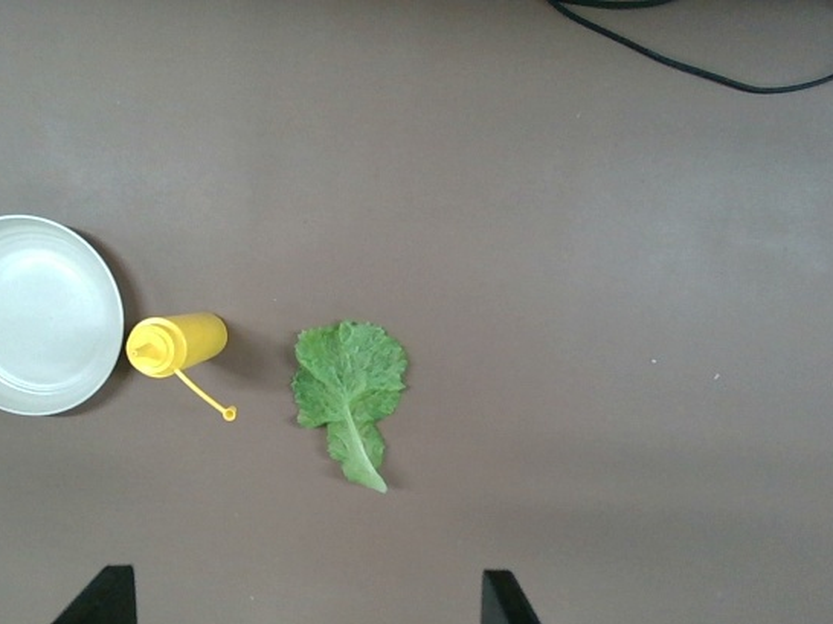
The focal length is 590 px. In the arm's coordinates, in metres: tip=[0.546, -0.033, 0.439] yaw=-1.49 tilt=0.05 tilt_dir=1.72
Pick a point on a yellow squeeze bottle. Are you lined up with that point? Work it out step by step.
Yellow squeeze bottle: at (171, 344)
Going straight down, the gripper lands at: (359, 377)
Gap right in the image ≈ -0.144 m
Gap up in the image ≈ 0.044 m
Image right, in the arm's axes = (cos(yaw), sin(yaw)) = (cos(-1.49), sin(-1.49)) = (0.081, -0.997)
Image up, in the arm's axes = (-sin(yaw), cos(yaw)) = (0.997, 0.081)
Move = gap right · image right + gap up · image up = -0.144 · (0.081, -0.997) + 0.044 · (0.997, 0.081) = (0.032, 0.147) m
Target = tip + move = (0.546, -0.033) + (0.032, 0.147) = (0.578, 0.114) m
Length of the move = √(0.032² + 0.147²) = 0.150 m
Lined up (within 0.02 m)? 0.150 ≥ 0.02, so no
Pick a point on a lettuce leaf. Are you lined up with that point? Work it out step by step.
Lettuce leaf: at (347, 385)
Going straight down, the gripper lands at: (359, 377)
Gap right in the image ≈ -0.012 m
Gap up in the image ≈ -0.007 m
Image right, in the arm's axes = (cos(yaw), sin(yaw)) = (cos(-1.49), sin(-1.49)) = (0.081, -0.997)
Image up, in the arm's axes = (-sin(yaw), cos(yaw)) = (0.997, 0.081)
Move = gap right · image right + gap up · image up = -0.012 · (0.081, -0.997) + (-0.007) · (0.997, 0.081) = (-0.008, 0.011) m
Target = tip + move = (0.546, -0.033) + (-0.008, 0.011) = (0.538, -0.022) m
Length of the move = √((-0.008)² + 0.011²) = 0.014 m
Lined up (within 0.02 m)? 0.014 < 0.02, so yes
